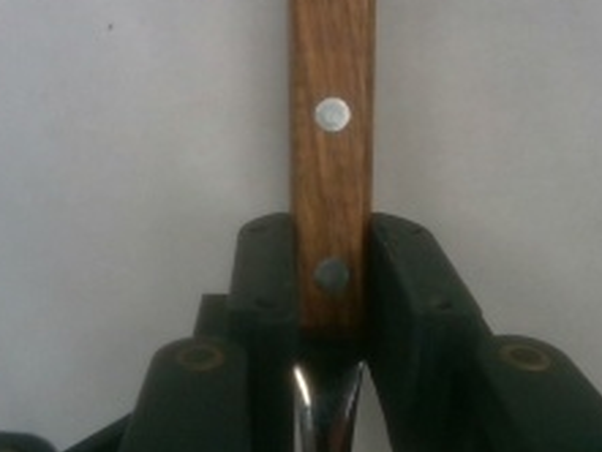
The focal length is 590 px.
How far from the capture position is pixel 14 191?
12.5 cm

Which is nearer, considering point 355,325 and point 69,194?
point 355,325

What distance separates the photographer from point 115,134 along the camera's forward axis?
0.412 ft

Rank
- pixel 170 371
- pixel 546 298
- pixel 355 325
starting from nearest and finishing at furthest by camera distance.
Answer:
pixel 170 371
pixel 355 325
pixel 546 298

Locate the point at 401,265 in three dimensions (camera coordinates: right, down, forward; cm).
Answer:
(1.3, 0.5, 7.9)

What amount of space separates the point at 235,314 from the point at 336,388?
25 millimetres

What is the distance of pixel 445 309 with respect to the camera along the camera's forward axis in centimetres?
7.1

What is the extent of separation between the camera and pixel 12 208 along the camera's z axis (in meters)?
0.12

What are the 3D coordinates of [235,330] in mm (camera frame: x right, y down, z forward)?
(-8, 13, 71)

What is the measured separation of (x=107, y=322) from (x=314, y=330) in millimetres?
56

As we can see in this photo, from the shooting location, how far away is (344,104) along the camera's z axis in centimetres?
8.2

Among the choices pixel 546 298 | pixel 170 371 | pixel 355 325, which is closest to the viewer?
pixel 170 371

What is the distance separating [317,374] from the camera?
8.8cm

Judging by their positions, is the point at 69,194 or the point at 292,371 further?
the point at 69,194

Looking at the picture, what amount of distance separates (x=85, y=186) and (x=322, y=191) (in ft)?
0.21

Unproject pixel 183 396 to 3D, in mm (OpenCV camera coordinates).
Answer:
(-12, 18, 62)

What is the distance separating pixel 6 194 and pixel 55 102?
23 mm

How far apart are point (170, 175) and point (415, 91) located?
0.06 meters

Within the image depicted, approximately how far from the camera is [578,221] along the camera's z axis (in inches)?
4.88

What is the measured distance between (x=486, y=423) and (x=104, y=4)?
11.3 centimetres

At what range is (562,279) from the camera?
12.3cm

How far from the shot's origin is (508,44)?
126 millimetres

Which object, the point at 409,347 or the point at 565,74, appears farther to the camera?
the point at 565,74
